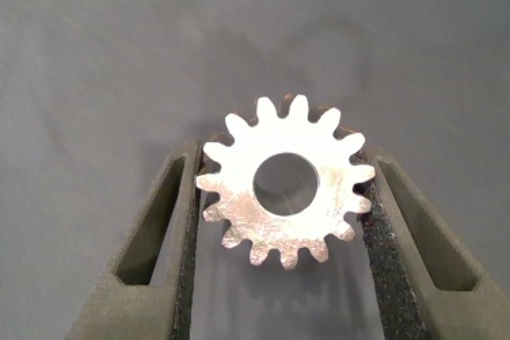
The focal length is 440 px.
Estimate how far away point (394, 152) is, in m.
0.20
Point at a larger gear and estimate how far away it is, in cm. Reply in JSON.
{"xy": [277, 136], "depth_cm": 10.0}
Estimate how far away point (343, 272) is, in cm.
19.9
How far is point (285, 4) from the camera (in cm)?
18.8
